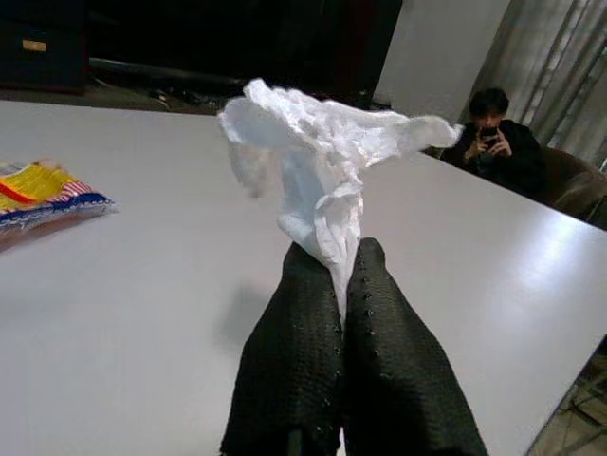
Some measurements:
From where the picture was taken, the crumpled white tissue seen at column 318, row 161 is about 9.1cm away.
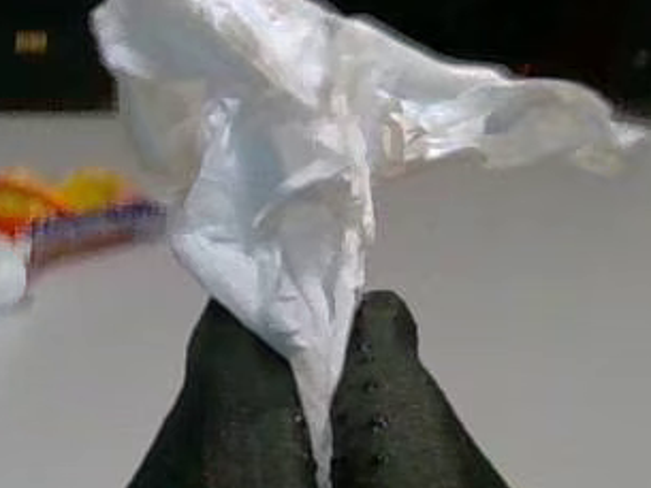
From where the picture was taken, pixel column 359, row 288 is about 8.5cm away.
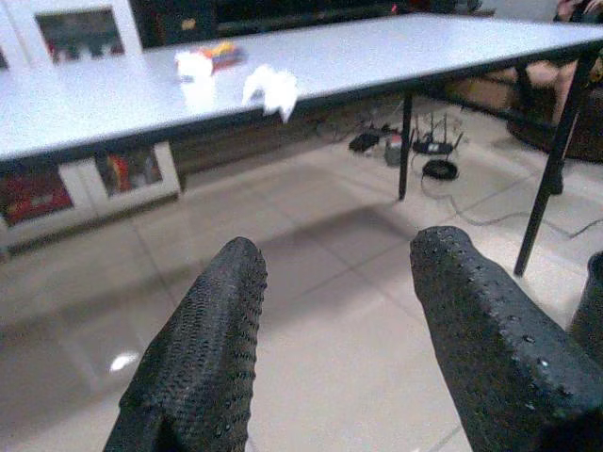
From where the picture was taken, pixel column 37, row 148 is about 42.5cm away.
